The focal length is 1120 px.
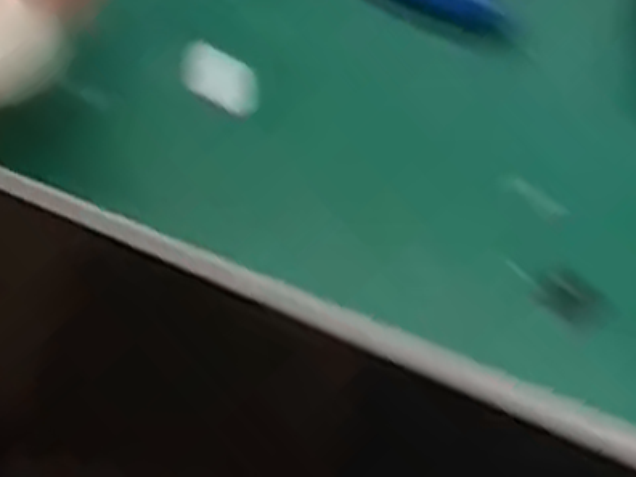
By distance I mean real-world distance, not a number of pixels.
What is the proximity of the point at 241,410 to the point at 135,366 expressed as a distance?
0.075 m

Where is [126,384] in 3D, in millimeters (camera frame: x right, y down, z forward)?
(-125, 95, 724)

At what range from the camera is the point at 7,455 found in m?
0.689

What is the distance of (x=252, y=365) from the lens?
743 mm

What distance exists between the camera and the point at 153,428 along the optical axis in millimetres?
727

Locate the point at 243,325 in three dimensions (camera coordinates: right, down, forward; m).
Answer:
(-0.050, 0.057, 0.743)

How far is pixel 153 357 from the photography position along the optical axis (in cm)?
73.2

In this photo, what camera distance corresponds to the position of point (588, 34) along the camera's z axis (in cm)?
36.0

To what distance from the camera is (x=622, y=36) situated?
0.357 m

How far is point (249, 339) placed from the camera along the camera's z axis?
2.444 feet

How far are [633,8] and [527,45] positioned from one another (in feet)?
0.113

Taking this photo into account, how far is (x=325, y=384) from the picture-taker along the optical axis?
2.442 ft

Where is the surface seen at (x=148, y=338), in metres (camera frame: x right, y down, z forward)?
(-0.111, 0.065, 0.730)

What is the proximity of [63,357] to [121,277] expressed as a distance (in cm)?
6.3

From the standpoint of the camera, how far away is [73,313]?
71.9cm
